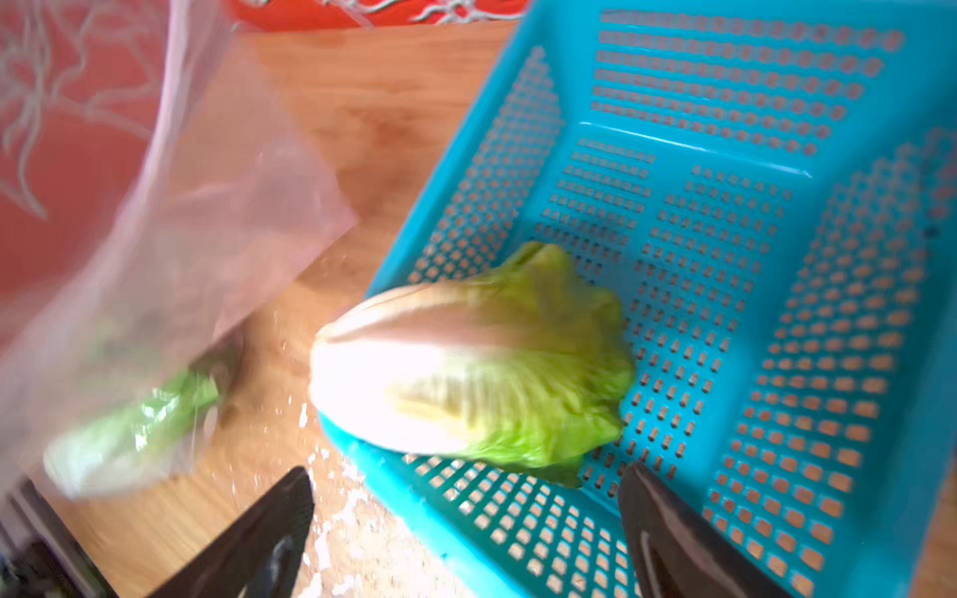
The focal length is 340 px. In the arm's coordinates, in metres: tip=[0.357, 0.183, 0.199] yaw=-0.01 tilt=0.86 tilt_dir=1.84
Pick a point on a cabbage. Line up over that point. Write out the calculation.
Cabbage: at (486, 368)
Spot straight below the gripper: (524, 456)
Error right in the picture ≈ -0.012 m
Error up in the picture ≈ 0.040 m
Picture right, in the arm's axes = (cos(yaw), sin(yaw)) = (cos(-0.01), sin(-0.01)) = (1.000, -0.010)
Picture up, in the arm's axes = (-sin(yaw), cos(yaw)) = (0.010, 1.000)
Move = error right × picture right + error up × picture up = -0.012 × (1.000, -0.010) + 0.040 × (0.010, 1.000) = (-0.012, 0.040) m
Target = tip + move = (0.357, 0.183) + (-0.012, 0.040) = (0.345, 0.223) m
Length of the move = √((-0.012)² + 0.040²) = 0.042 m
Lined up to begin with (within 0.02 m)? 0.042 ≥ 0.02, so no
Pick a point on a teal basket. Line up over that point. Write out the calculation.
Teal basket: at (725, 146)
Spot straight below the gripper: (524, 456)
Error right in the picture ≈ 0.164 m
Error up in the picture ≈ 0.215 m
Picture right, in the arm's axes = (cos(yaw), sin(yaw)) = (cos(-0.01), sin(-0.01)) = (1.000, -0.010)
Picture up, in the arm's axes = (-sin(yaw), cos(yaw)) = (0.010, 1.000)
Move = error right × picture right + error up × picture up = 0.164 × (1.000, -0.010) + 0.215 × (0.010, 1.000) = (0.166, 0.213) m
Target = tip + move = (0.357, 0.183) + (0.166, 0.213) = (0.523, 0.396) m
Length of the move = √(0.166² + 0.213²) = 0.270 m
Lined up to begin with (within 0.02 m)? 0.270 ≥ 0.02, so no
